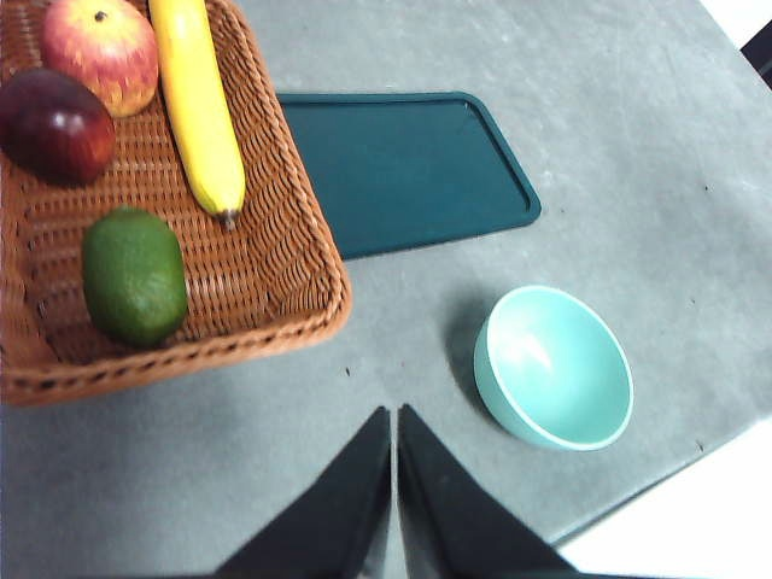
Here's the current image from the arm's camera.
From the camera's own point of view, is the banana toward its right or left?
Left
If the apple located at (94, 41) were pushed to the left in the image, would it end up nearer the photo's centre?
No
